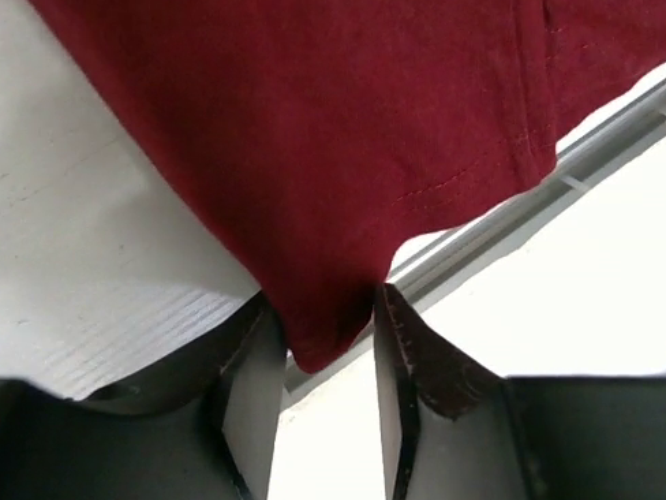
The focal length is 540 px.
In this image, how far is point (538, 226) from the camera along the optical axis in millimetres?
205

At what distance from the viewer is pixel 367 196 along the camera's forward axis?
0.448ft

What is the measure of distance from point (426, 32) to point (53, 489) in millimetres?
108

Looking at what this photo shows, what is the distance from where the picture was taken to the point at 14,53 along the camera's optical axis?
0.081m

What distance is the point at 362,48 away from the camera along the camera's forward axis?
110 millimetres

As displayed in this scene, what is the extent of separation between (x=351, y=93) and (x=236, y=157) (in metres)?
0.029

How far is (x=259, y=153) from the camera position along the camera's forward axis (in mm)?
113

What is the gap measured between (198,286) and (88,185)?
0.128 feet

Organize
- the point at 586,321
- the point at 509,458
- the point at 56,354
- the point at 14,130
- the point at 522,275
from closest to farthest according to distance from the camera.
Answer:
the point at 509,458 < the point at 14,130 < the point at 56,354 < the point at 522,275 < the point at 586,321

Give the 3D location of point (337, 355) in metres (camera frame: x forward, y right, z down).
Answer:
(0.163, 0.002, 0.032)

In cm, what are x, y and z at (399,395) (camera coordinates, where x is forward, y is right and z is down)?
(7.6, 0.9, 2.0)

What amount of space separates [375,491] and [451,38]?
0.767 ft

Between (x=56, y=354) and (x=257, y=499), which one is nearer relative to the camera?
(x=257, y=499)

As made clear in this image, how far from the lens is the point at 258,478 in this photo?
0.101 m

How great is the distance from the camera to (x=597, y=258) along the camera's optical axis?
25.1cm

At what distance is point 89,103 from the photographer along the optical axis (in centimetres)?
9.1

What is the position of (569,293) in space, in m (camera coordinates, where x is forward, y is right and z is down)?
(0.260, 0.117, 0.021)

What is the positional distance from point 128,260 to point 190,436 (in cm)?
6.4

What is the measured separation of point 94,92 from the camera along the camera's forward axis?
90 millimetres

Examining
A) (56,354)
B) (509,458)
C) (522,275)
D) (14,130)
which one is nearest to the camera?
(509,458)

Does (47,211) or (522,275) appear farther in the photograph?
(522,275)

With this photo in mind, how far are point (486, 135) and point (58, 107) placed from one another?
4.07 inches

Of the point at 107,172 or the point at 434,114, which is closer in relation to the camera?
the point at 107,172
